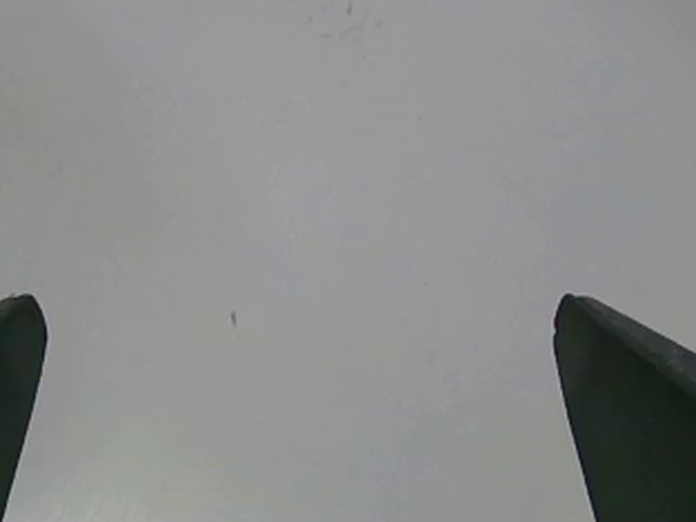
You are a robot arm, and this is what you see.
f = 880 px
- The surface at 296,223 closer than 70 cm to the lens?
- Yes.
- The surface at 303,194 closer than the surface at 670,7?
- Yes.
- How far is the surface at 479,298 from me, looking through this camera? I need it in cm. Round it. Tell me briefly.
- 51 cm, roughly.
- What's the depth to the surface at 210,243? I need it in cm. Round it. Tell me briefly.
- About 43 cm from the camera.
